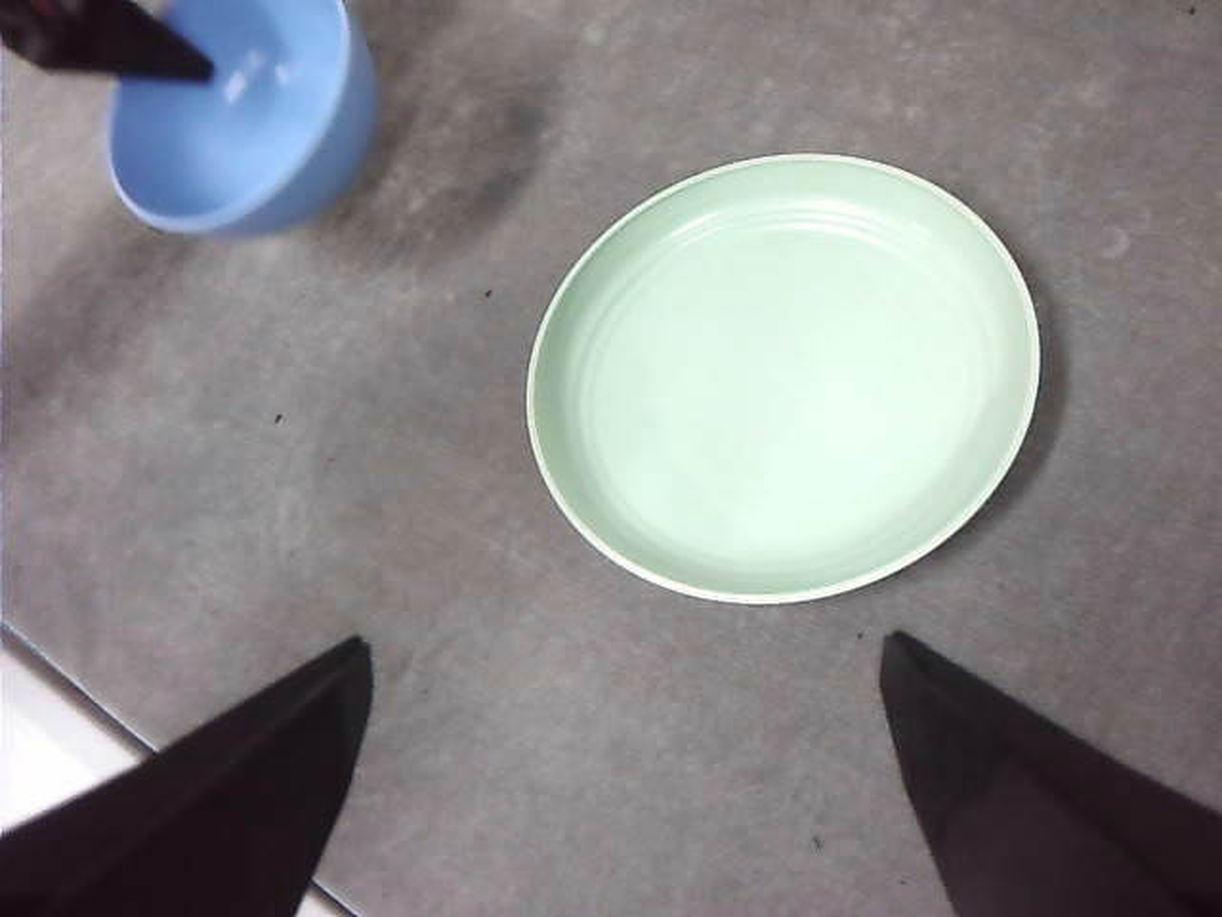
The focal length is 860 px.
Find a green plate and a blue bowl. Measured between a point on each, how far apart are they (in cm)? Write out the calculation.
Green plate: at (783, 373), depth ≈ 36.0 cm
Blue bowl: at (239, 106), depth ≈ 45.5 cm
Offset across the image ≈ 30.8 cm
Depth offset = 45.5 − 36.0 = 9.5 cm
Straight-line distance = √(offset across the image² + depth offset²) = √(30.8² + 9.5²) = 32.2 cm
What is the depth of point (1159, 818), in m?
0.075
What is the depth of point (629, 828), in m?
0.309
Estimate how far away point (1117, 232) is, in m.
0.350
